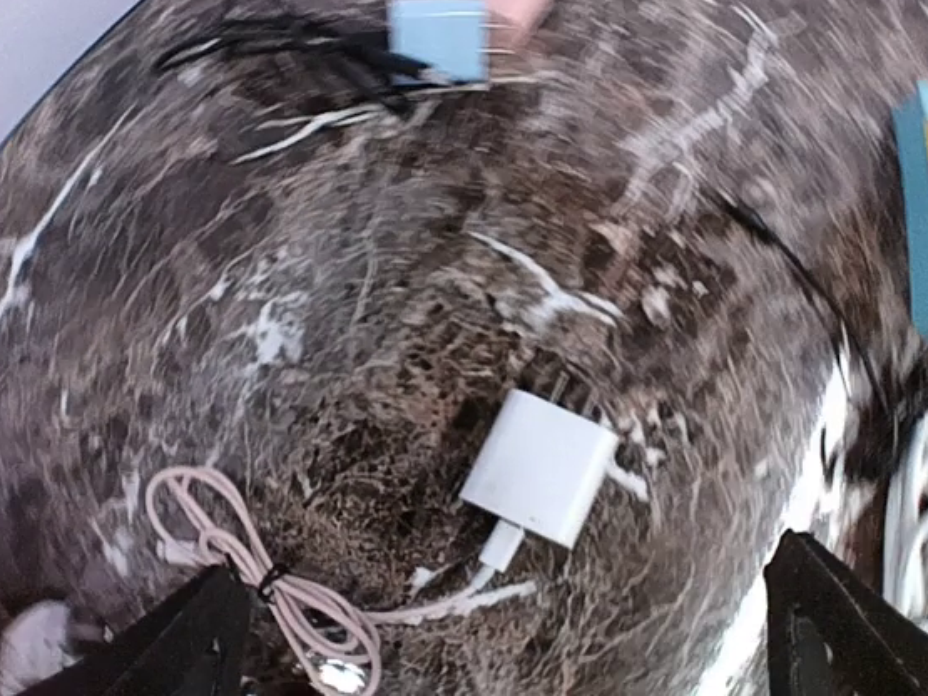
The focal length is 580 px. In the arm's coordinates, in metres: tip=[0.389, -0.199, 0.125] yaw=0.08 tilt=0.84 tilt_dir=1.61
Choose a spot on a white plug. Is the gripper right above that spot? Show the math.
White plug: pixel (539, 470)
Going straight down, the gripper lands at: (472, 571)
Error right in the picture ≈ 0.022 m
Error up in the picture ≈ 0.033 m
Picture right, in the arm's axes = (cos(yaw), sin(yaw)) = (cos(0.08), sin(0.08)) = (0.997, 0.080)
Picture up, in the arm's axes = (-sin(yaw), cos(yaw)) = (-0.080, 0.997)
Move = error right · picture right + error up · picture up = 0.022 · (0.997, 0.080) + 0.033 · (-0.080, 0.997) = (0.019, 0.035) m
Target = tip + move = (0.389, -0.199) + (0.019, 0.035) = (0.408, -0.164) m
Distance to move = √(0.019² + 0.035²) = 0.040 m
Lined up (within 0.02 m)? 0.040 ≥ 0.02, so no
